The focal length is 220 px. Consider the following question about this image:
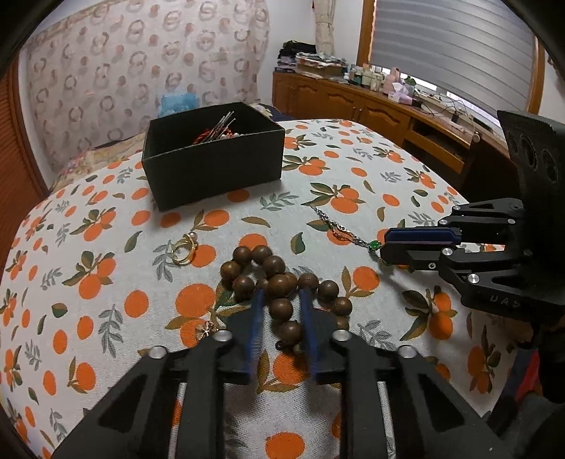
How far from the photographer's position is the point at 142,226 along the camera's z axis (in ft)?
0.55

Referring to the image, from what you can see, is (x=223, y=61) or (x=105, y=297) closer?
(x=105, y=297)

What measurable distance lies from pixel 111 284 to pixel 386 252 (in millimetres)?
207

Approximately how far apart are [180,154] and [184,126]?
12.2 cm

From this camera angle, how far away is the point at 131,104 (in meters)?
1.26

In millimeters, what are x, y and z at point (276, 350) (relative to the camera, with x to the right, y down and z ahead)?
(-3, 64, 114)

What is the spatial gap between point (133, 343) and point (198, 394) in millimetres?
93

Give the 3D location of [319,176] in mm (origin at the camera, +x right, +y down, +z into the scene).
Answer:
(42, -72, 235)

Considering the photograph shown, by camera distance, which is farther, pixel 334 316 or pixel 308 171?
pixel 308 171

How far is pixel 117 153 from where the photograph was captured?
34.69 inches

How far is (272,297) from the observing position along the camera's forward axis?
123mm

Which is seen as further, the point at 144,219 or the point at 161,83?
the point at 161,83

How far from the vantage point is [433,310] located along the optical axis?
13.4 centimetres

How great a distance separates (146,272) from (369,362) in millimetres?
153

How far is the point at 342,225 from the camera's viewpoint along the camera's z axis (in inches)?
7.29

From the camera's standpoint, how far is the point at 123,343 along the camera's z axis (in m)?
0.10

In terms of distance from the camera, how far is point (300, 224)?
0.18 metres
